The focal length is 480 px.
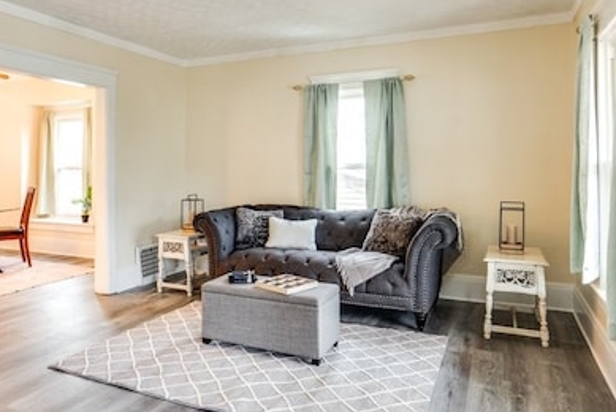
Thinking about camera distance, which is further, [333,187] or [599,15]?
[333,187]

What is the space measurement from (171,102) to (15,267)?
9.77 ft

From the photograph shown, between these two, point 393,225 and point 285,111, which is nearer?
point 393,225

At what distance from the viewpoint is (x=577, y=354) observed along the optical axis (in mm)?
3498

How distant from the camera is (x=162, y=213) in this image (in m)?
5.52

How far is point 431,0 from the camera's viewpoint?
3788mm

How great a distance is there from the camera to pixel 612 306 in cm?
222

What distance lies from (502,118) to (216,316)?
3.11 m

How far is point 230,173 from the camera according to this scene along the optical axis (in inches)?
222

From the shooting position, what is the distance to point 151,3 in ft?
12.0

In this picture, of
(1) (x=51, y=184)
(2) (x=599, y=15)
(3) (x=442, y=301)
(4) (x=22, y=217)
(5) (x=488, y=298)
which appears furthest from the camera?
(1) (x=51, y=184)

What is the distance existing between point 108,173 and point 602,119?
4.21 m

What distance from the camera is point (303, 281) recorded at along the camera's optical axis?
3.49 m

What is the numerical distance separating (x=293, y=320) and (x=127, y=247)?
2577 mm

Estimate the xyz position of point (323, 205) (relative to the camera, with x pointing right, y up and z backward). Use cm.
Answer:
(15, 2, -509)

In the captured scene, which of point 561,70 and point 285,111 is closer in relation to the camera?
point 561,70

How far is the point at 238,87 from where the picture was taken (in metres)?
5.51

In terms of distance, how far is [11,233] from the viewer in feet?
19.2

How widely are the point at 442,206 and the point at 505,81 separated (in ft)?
4.25

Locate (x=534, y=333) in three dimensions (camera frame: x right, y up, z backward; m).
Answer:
(1.63, -0.91, -3.75)

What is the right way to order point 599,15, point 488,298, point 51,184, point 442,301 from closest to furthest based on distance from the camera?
point 599,15, point 488,298, point 442,301, point 51,184

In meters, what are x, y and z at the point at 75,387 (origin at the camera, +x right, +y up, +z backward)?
(-1.37, -1.05, -2.83)

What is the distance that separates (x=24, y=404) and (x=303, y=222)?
275 cm
